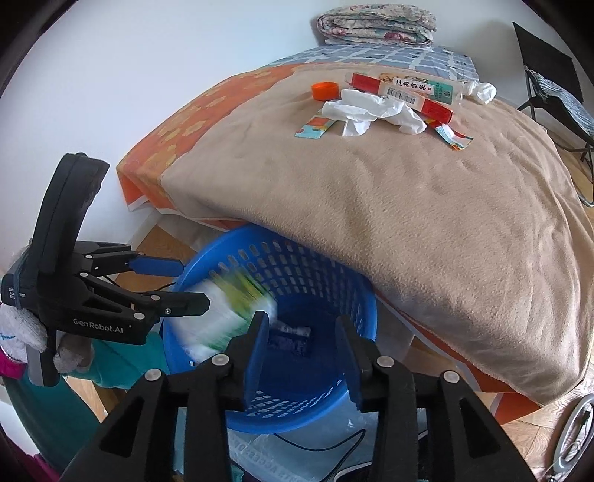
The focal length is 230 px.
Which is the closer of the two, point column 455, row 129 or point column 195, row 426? Point column 195, row 426 is nearer.
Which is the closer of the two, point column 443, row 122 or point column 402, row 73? Point column 443, row 122 is nearer.
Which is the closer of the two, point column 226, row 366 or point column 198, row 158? Point column 226, row 366 is nearer.
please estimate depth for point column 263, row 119 12.7 inches from the camera.
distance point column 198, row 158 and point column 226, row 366 Best guess: 13.6 inches.
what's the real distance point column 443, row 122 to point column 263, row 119 ~10.6 inches
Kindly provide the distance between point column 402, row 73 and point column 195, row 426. roughly 17.8 inches
